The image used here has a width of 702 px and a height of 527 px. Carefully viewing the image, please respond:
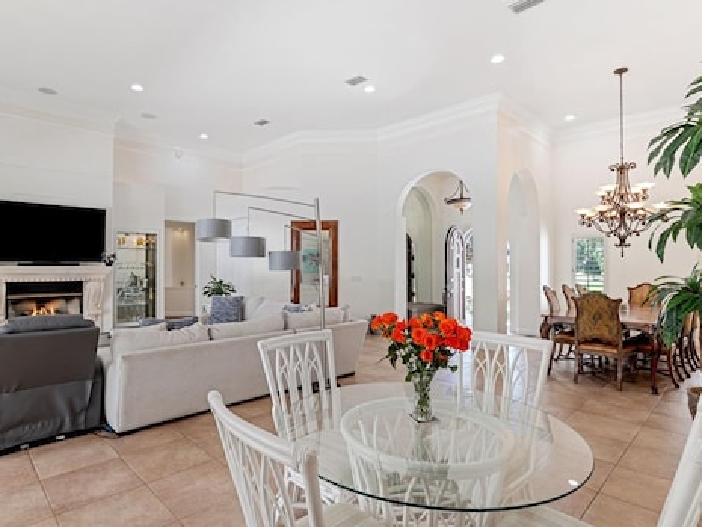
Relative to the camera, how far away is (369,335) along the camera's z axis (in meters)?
7.97

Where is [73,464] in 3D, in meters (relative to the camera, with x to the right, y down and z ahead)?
(-1.94, 1.40, 2.88)

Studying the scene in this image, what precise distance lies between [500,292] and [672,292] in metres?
2.95

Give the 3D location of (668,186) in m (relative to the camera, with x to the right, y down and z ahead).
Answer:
(5.14, -1.28, 7.38)

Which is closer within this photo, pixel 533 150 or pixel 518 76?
pixel 518 76

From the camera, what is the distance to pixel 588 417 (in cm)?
411

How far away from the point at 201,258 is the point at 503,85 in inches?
255

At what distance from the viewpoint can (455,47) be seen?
4.83m

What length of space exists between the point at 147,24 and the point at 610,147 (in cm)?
756

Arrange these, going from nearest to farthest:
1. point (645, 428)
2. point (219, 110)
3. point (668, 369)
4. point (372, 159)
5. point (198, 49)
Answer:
1. point (645, 428)
2. point (198, 49)
3. point (668, 369)
4. point (219, 110)
5. point (372, 159)

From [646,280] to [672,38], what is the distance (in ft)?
13.6

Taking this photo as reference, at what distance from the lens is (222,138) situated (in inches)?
323

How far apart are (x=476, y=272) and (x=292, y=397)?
4.97m

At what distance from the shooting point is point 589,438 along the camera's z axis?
12.0ft

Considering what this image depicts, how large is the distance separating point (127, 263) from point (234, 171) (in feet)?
10.8

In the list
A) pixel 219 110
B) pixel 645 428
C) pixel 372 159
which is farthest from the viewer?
pixel 372 159

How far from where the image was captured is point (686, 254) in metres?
7.23

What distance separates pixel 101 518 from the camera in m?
2.32

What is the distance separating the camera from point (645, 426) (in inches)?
155

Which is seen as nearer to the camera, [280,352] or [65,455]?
[280,352]

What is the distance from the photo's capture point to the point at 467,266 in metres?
9.93

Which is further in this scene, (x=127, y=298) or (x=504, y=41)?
(x=127, y=298)

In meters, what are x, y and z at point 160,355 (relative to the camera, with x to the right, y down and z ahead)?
(-1.56, 0.74, 3.38)
